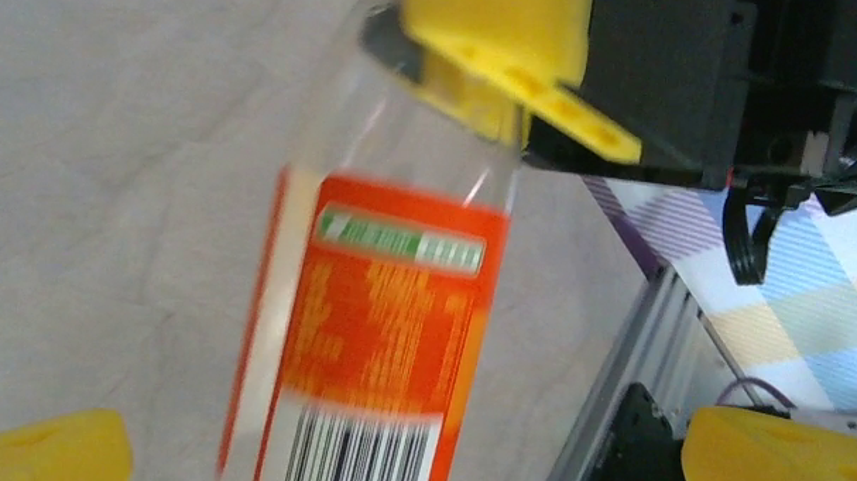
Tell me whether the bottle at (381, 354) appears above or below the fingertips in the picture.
above
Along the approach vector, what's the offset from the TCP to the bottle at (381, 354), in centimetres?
2.5
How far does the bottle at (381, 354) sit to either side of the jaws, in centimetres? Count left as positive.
0.5
